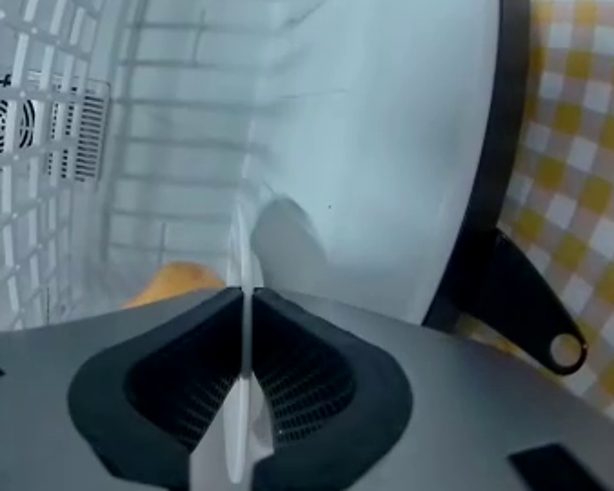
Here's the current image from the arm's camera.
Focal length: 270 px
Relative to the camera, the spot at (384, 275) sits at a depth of 11 centimetres.
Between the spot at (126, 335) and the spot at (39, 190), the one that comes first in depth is the spot at (126, 335).
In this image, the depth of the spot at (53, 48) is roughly 9 centimetres.
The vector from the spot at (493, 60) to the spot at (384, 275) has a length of 8 centimetres.
